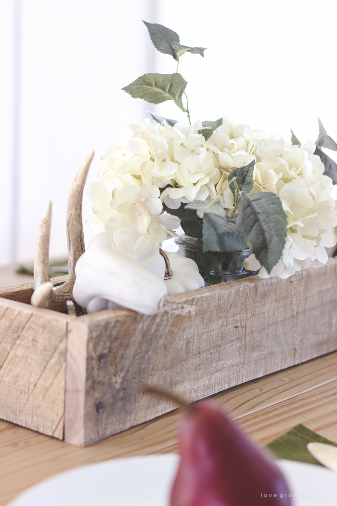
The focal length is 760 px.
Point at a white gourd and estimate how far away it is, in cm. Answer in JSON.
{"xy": [121, 273], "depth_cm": 74.9}
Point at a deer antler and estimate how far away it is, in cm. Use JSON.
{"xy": [71, 242], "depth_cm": 84.7}
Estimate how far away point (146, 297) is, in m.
0.74
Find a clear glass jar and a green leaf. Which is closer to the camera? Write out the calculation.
Clear glass jar: pixel (214, 261), depth ≈ 92.1 cm
Green leaf: pixel (263, 226), depth ≈ 79.4 cm
Comparison: 79.4 < 92.1
Answer: green leaf
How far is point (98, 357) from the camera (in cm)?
72.2
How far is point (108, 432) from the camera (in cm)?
74.8
